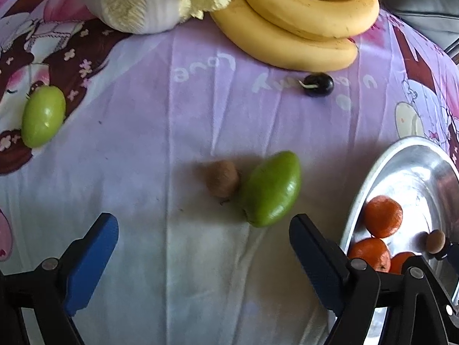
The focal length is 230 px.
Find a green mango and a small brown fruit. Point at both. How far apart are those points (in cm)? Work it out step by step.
Green mango: pixel (269, 192), depth ≈ 13.6 cm
Small brown fruit: pixel (221, 173), depth ≈ 14.7 cm
Gap in the image plane ≈ 3.1 cm
Depth gap = 14.7 - 13.6 = 1.1 cm
Distance = sqrt(gap in the image plane^2 + depth gap^2) = sqrt(3.1^2 + 1.1^2) = 3.3 cm
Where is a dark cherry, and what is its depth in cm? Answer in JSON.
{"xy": [316, 84], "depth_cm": 17.1}
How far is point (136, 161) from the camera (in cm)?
16.4
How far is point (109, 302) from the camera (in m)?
0.135
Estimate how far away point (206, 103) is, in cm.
17.7
